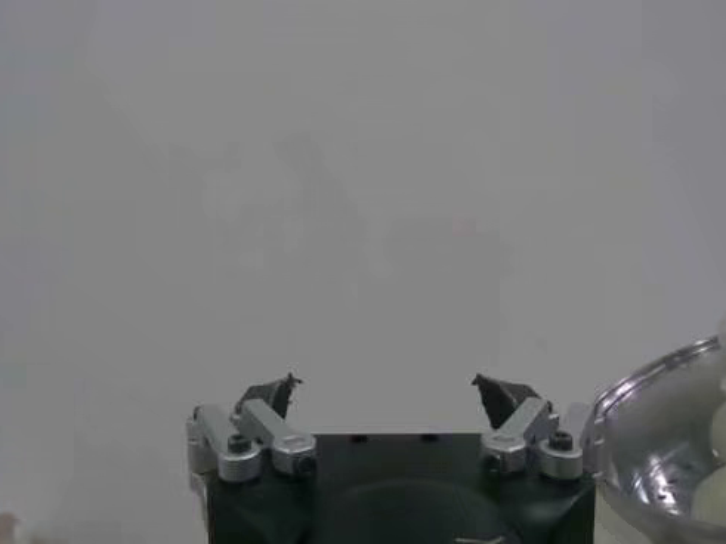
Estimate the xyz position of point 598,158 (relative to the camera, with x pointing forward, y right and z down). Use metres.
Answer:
(0.619, 0.299, -0.144)

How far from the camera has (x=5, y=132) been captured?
0.623 m

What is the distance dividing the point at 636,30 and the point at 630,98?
3.40 inches

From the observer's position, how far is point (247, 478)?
15.2 centimetres

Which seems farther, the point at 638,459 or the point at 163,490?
the point at 163,490

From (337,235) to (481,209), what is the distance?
18.6 centimetres

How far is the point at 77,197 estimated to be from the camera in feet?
2.046

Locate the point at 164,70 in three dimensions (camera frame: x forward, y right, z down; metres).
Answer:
(0.627, -0.257, -0.261)

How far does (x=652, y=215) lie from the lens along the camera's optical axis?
0.618m

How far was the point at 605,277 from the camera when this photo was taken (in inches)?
24.39

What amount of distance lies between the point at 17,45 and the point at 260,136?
1.123 feet

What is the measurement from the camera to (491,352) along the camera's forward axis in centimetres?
62.2

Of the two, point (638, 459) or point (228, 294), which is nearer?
point (638, 459)

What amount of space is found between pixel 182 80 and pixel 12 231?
29.5 cm

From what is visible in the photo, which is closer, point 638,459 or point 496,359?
point 638,459

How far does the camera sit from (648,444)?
37.0 centimetres

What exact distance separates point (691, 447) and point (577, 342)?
0.254 m

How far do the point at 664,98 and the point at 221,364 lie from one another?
0.661m

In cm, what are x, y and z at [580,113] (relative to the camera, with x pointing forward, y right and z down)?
(61.9, 27.7, -20.2)

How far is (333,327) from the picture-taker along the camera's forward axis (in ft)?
2.043

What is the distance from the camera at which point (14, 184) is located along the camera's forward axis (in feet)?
2.044
